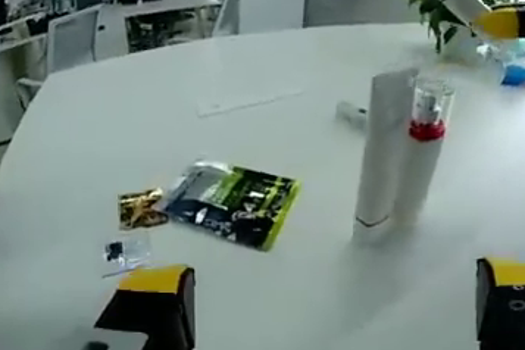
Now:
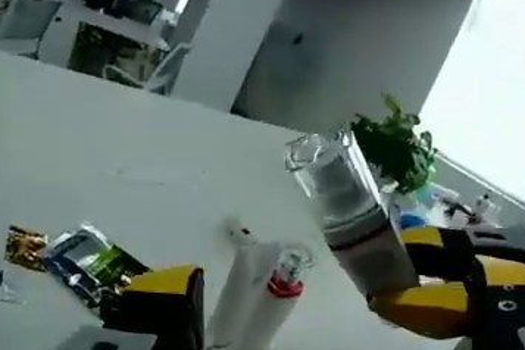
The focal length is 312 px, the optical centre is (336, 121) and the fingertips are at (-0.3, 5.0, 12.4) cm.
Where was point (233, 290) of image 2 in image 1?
[374, 156]
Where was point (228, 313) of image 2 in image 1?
[376, 185]
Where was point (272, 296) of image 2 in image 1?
[417, 142]
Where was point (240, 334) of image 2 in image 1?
[393, 200]
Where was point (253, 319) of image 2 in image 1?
[404, 175]
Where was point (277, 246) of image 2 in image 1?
[408, 81]
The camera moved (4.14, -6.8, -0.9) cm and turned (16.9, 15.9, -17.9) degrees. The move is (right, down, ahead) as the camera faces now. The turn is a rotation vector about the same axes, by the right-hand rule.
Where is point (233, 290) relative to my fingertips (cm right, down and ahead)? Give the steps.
Same point in image 1: (374, 156)
Lens distortion: too large to triangulate
Depth by eye ≈ 24.3 cm
Right of the camera ≈ -9.5 cm
Down from the camera ≈ 15.4 cm
From the fingertips = (right, down, depth) - fingertips = (-9.5, 15.4, 24.3) - (-0.3, 5.0, 12.4) = (-9.2, 10.4, 11.9) cm
Would closing now pinch that exact spot? no
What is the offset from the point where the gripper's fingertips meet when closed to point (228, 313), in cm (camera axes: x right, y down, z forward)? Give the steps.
Same point in image 1: (376, 185)
Lens distortion: too large to triangulate
Depth by eye ≈ 25.0 cm
Right of the camera ≈ -10.6 cm
Down from the camera ≈ 18.9 cm
From the fingertips = (right, down, depth) - fingertips = (-10.6, 18.9, 25.0) - (-0.3, 5.0, 12.4) = (-10.3, 13.9, 12.6) cm
Would closing now pinch that exact spot? no
